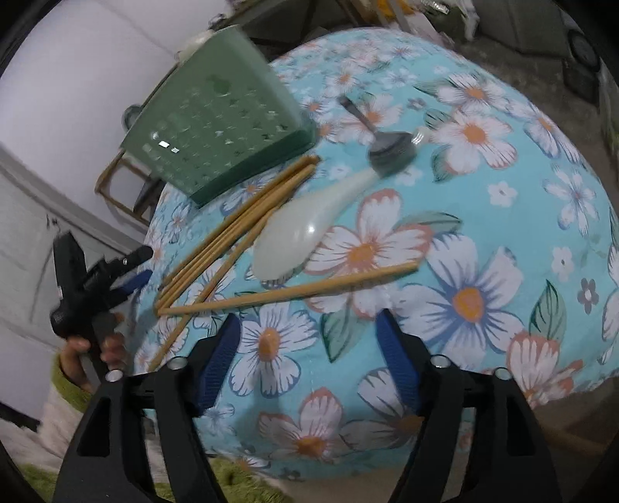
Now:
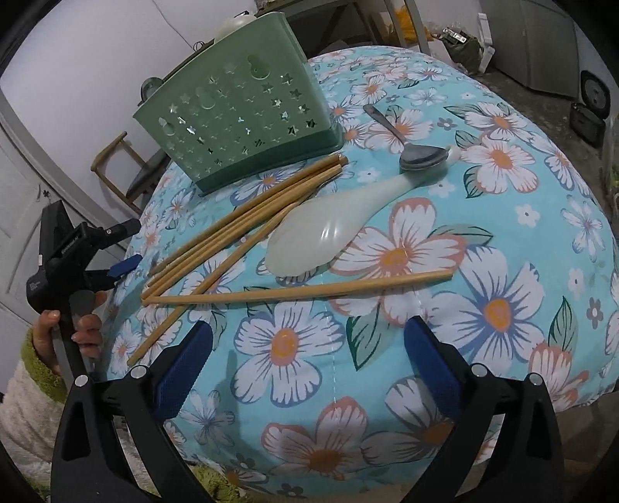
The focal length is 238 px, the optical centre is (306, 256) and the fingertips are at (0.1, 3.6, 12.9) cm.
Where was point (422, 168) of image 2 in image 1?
[388, 157]
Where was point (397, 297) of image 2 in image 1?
[366, 292]
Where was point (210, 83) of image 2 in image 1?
[181, 107]
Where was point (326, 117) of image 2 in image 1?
[296, 118]
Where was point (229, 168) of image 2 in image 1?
[216, 180]
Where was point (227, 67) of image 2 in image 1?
[192, 91]
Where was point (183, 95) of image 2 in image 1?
[160, 121]
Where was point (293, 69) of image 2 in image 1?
[253, 80]
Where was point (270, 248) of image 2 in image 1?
[255, 254]
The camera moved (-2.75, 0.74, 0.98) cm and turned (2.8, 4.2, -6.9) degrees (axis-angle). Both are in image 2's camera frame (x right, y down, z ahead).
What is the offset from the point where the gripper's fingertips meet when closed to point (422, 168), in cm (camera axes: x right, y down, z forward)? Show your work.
Same point in image 1: (388, 157)
Lens distortion: too large to triangulate
Estimated depth ≈ 14.2 cm
Right of the camera ≈ 8.0 cm
Down from the camera ≈ -6.1 cm
Offset = (right, down, depth) - fingertips = (8.0, -6.1, 14.2) - (0.1, 3.6, 12.9) = (7.9, -9.7, 1.3) cm
Between the fingers? no
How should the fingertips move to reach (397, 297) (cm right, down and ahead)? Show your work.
Same point in image 1: (366, 292)
Lens distortion: too large to triangulate
Estimated depth ≈ 11.4 cm
Right of the camera ≈ 4.6 cm
Down from the camera ≈ 2.1 cm
Offset = (right, down, depth) - fingertips = (4.6, 2.1, 11.4) - (0.1, 3.6, 12.9) = (4.5, -1.5, -1.5) cm
Between the fingers? no
